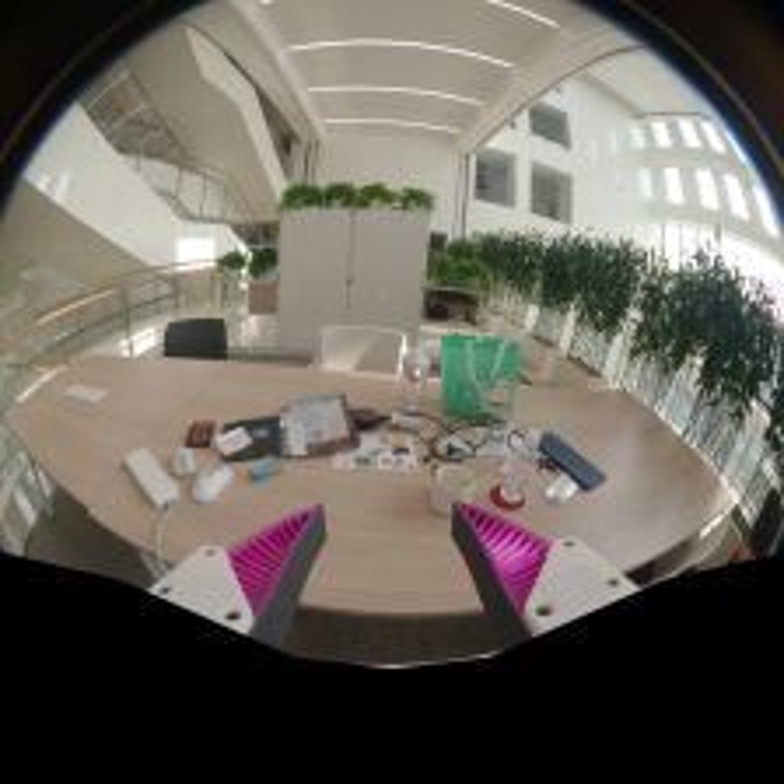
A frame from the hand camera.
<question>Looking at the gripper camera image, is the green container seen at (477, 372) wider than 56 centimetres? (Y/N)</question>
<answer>N</answer>
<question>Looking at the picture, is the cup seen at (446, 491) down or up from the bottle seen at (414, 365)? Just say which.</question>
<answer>down</answer>
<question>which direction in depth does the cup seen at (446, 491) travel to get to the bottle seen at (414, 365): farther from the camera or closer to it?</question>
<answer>farther</answer>
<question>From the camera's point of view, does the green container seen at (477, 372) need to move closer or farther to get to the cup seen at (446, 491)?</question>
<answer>closer</answer>
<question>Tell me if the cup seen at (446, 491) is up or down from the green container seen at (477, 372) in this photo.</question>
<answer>down</answer>
